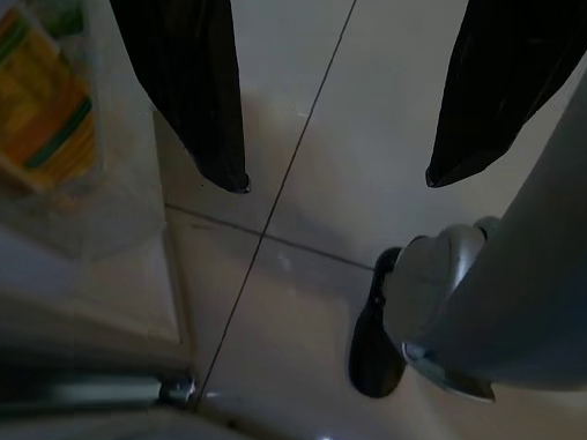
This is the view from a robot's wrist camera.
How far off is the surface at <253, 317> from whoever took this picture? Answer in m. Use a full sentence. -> In this image, the depth of the surface at <253, 317> is roughly 0.576 m.
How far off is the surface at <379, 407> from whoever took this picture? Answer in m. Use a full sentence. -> In this image, the depth of the surface at <379, 407> is roughly 0.536 m.
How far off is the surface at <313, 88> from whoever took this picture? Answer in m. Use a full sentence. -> In this image, the depth of the surface at <313, 88> is roughly 0.660 m.
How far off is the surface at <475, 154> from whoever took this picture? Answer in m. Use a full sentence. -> In this image, the depth of the surface at <475, 154> is roughly 0.094 m.
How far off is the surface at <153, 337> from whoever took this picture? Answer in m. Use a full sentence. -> In this image, the depth of the surface at <153, 337> is roughly 0.436 m.
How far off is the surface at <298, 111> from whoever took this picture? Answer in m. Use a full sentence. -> In this image, the depth of the surface at <298, 111> is roughly 0.654 m.
